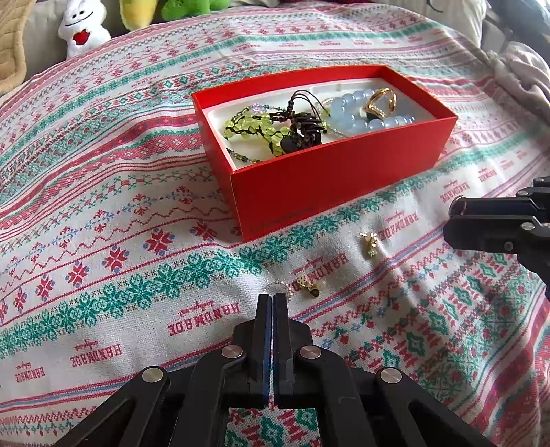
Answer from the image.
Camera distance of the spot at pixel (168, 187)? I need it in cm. About 16 cm
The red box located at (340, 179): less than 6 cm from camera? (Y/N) N
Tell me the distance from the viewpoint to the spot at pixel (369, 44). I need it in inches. About 13 in
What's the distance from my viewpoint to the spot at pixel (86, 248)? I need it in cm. About 13 cm
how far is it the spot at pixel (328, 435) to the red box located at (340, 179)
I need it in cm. About 13 cm
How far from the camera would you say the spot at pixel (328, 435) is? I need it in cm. About 5 cm
